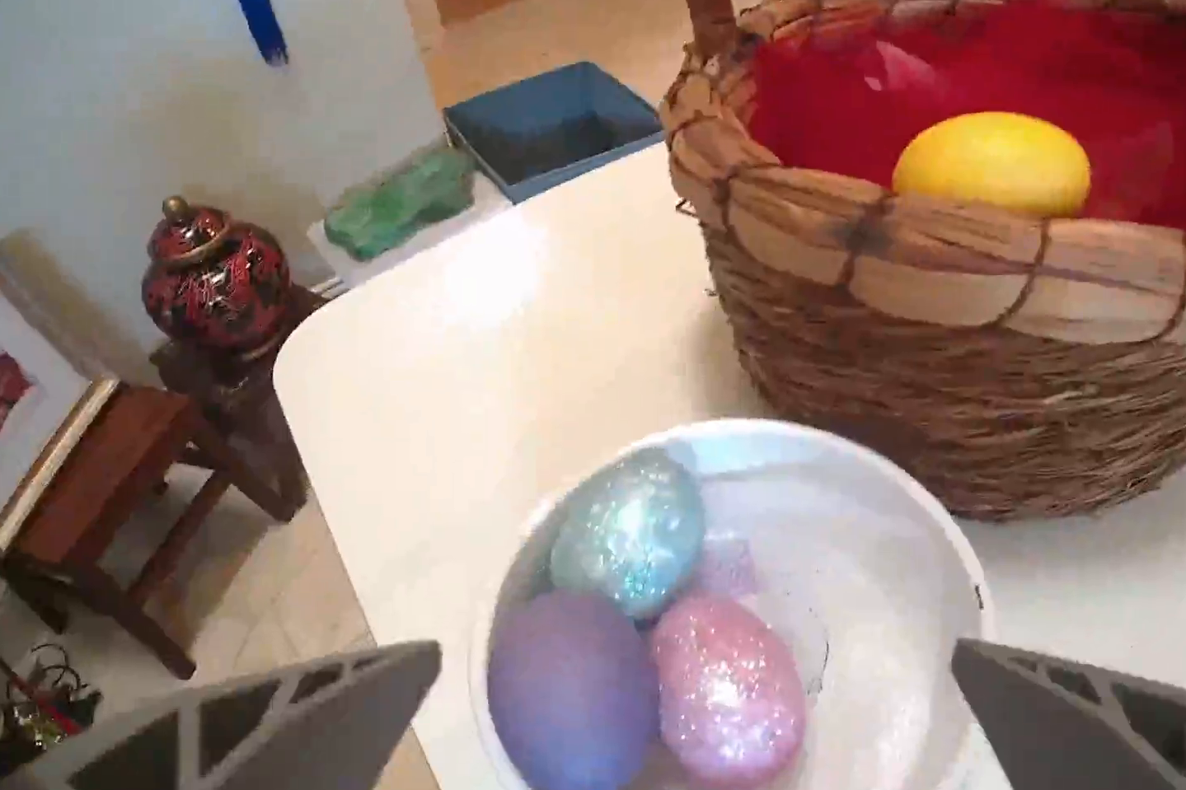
Moving a pointer leftward across the image, is the yellow egg at (x=991, y=157) reached after the purple egg at (x=573, y=680)?
Options: no | yes
no
From the viewpoint of someone standing in front of the camera but facing toward the lens, on which side, right or left, does the yellow egg at (x=991, y=157) sit relative to the purple egg at (x=573, y=680)?
Options: left | right
left
